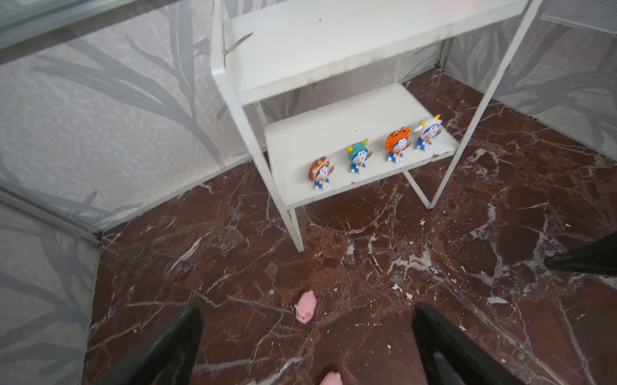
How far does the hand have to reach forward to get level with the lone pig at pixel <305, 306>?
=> Looks like 7.4 in.
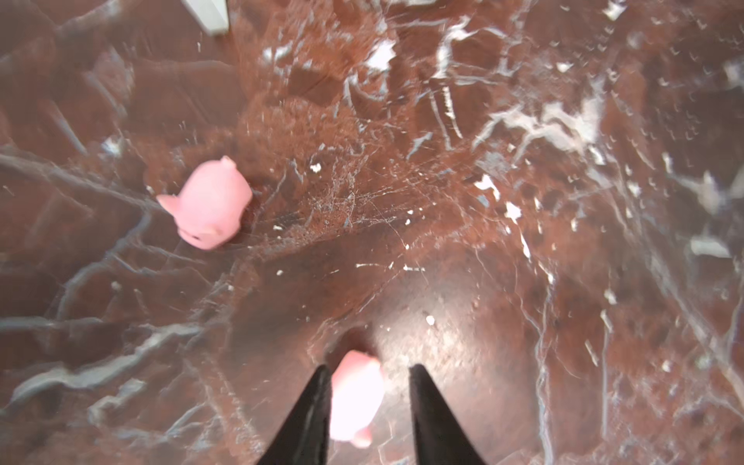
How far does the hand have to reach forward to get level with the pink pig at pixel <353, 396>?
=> Looks like 0.9 in.
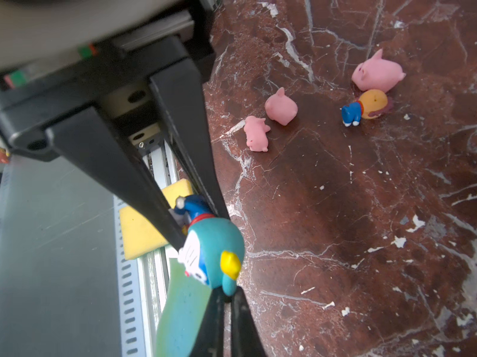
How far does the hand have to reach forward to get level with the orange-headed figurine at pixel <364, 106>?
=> Looks like 6.6 in.
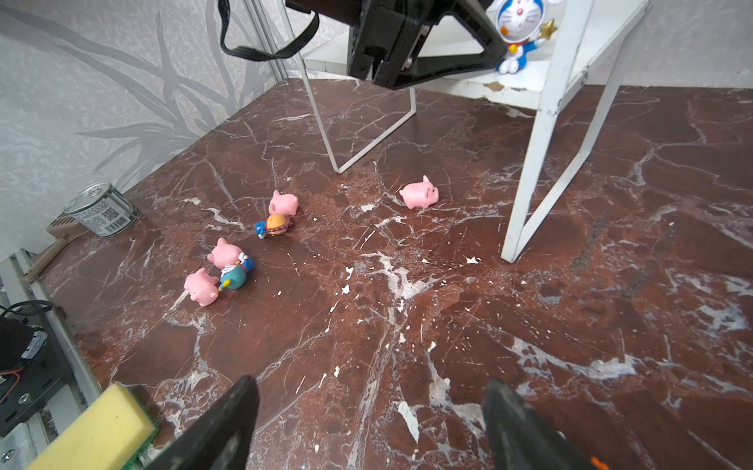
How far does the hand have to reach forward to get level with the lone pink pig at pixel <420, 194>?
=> Looks like 10.4 in.
